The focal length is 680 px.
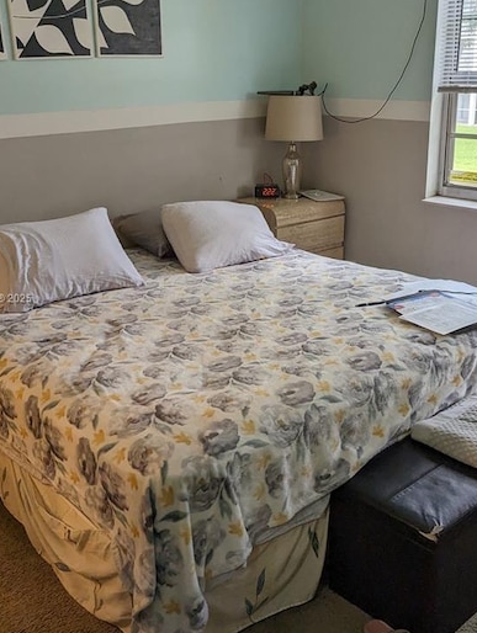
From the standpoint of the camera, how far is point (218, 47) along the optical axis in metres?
3.88

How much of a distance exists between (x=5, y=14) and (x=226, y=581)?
105 inches

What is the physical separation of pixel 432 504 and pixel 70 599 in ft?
3.69

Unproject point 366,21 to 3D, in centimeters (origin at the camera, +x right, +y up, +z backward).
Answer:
(74, 170, -384)

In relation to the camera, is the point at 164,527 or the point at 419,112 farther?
the point at 419,112

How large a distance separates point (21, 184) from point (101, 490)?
2043 mm

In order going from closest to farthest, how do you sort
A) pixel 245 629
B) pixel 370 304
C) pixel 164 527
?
pixel 164 527 < pixel 245 629 < pixel 370 304

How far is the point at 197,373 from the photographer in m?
2.12

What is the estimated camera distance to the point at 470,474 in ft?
6.37

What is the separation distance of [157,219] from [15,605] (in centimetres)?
199

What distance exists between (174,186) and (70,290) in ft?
4.05

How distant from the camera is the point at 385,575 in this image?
190 centimetres

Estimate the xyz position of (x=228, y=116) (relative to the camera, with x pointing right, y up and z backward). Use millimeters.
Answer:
(-57, 1194, -4027)

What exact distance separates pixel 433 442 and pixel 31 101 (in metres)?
2.46

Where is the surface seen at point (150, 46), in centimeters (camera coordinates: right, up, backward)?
(-46, 144, -359)

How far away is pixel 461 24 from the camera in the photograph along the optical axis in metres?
3.46

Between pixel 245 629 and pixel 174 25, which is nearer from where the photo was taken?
pixel 245 629

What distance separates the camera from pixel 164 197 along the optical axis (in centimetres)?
387

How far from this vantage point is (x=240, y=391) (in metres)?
1.99

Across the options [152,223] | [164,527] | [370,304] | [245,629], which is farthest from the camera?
[152,223]

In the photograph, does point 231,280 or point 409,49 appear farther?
point 409,49

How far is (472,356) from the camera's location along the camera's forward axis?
235 centimetres

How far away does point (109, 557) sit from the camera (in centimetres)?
179
